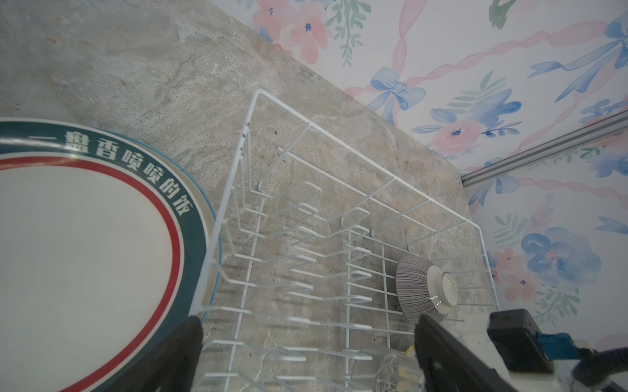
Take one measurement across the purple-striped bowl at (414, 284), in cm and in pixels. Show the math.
True size ≈ 9.9 cm
Edges: (396, 291), (457, 287)
Size in the image = √((457 - 396)² + (291 - 287)²) = 61 px
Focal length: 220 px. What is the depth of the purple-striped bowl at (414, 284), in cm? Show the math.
Depth = focal length × true size / size in the image = 220 × 9.9 / 61 = 35.7 cm
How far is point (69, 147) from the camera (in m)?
0.17
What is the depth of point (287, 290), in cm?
28.1
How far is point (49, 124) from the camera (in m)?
0.16
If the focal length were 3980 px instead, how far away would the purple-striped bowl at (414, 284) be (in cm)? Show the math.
Depth = focal length × true size / size in the image = 3980 × 9.9 / 61 = 645.9 cm
